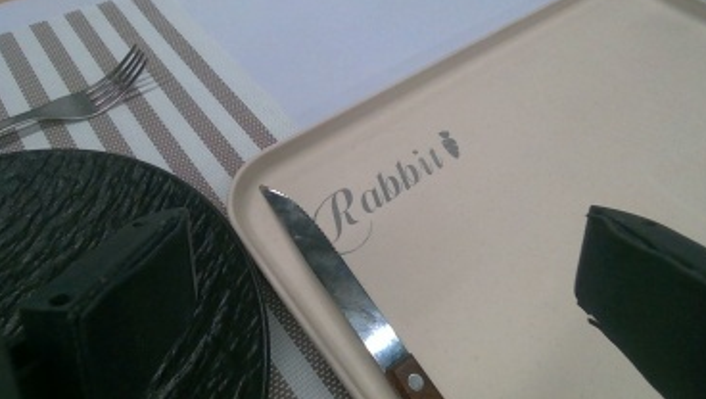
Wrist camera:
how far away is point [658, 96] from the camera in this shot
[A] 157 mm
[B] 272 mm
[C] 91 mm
B

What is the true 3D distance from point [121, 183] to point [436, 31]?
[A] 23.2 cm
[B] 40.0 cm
A

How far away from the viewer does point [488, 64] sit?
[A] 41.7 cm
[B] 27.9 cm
B

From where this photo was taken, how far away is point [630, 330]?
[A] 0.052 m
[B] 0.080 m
B

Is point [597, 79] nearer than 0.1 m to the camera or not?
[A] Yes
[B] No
B

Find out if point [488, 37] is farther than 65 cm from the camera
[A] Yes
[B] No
B

